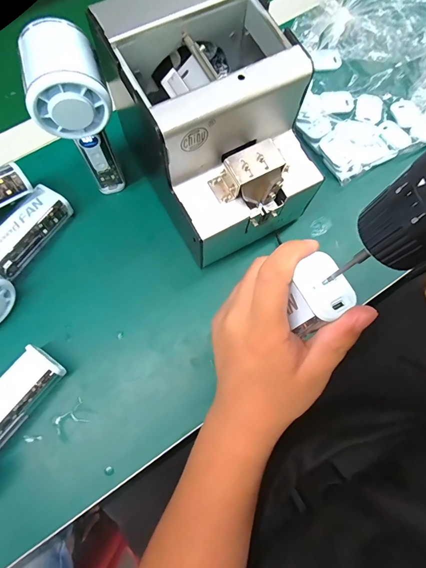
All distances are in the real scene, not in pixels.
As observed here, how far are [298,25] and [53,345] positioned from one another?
18.42 inches

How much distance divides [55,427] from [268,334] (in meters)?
0.231

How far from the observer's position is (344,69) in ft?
1.360

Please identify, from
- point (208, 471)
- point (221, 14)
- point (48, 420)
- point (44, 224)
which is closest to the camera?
point (208, 471)

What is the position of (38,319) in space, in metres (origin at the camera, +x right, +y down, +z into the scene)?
(-0.175, 0.035, 0.329)

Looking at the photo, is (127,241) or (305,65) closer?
(305,65)

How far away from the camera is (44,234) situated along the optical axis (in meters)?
0.333

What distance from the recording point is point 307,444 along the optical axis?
303mm

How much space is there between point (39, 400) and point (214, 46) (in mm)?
346

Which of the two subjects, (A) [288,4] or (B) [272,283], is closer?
(B) [272,283]

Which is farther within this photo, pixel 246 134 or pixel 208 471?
pixel 246 134

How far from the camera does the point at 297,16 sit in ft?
1.368

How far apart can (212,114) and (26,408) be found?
0.286 m

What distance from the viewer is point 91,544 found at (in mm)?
705

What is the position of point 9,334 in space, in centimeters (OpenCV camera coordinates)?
(-20.0, 4.9, 32.2)

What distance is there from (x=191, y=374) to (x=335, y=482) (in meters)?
0.151

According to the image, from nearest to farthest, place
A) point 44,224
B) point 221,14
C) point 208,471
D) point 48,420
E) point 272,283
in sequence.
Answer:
1. point 272,283
2. point 208,471
3. point 221,14
4. point 48,420
5. point 44,224

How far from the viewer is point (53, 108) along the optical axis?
233 mm

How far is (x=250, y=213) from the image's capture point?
0.910 ft

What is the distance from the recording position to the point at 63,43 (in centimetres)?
24.1

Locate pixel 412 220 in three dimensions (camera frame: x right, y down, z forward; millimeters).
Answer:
(71, -23, 116)

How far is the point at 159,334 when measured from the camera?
0.326 meters

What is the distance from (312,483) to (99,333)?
235 millimetres
